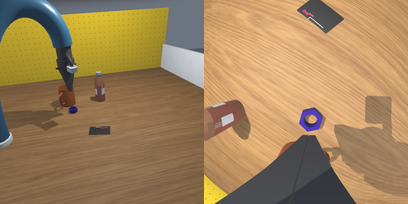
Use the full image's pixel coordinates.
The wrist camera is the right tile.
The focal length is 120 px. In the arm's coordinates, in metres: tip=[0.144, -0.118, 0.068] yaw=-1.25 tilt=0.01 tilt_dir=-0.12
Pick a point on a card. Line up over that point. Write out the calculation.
Card: at (320, 14)
Going straight down, the gripper lands at: (313, 113)
Offset right in the image ≈ 0.012 m
Offset up in the image ≈ 0.196 m
Image right, in the arm's axes = (cos(yaw), sin(yaw)) = (cos(-1.25), sin(-1.25)) = (0.315, -0.949)
Image up, in the arm's axes = (-sin(yaw), cos(yaw)) = (0.949, 0.315)
Move = offset right × image right + offset up × image up = 0.012 × (0.315, -0.949) + 0.196 × (0.949, 0.315) = (0.190, 0.050) m
Goal = tip + move = (0.144, -0.118) + (0.190, 0.050) = (0.334, -0.068) m
Distance to move = √(0.190² + 0.050²) = 0.196 m
Lined up to begin with (within 0.02 m)? 0.196 ≥ 0.02, so no
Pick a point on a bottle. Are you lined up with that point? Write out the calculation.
Bottle: at (211, 121)
Going straight down, the gripper lands at: (313, 113)
Offset right in the image ≈ -0.158 m
Offset up in the image ≈ 0.002 m
Image right, in the arm's axes = (cos(yaw), sin(yaw)) = (cos(-1.25), sin(-1.25)) = (0.315, -0.949)
Image up, in the arm's axes = (-sin(yaw), cos(yaw)) = (0.949, 0.315)
Move = offset right × image right + offset up × image up = -0.158 × (0.315, -0.949) + 0.002 × (0.949, 0.315) = (-0.048, 0.151) m
Goal = tip + move = (0.144, -0.118) + (-0.048, 0.151) = (0.096, 0.033) m
Distance to move = √((-0.048)² + 0.151²) = 0.158 m
Lined up (within 0.02 m)? 0.158 ≥ 0.02, so no
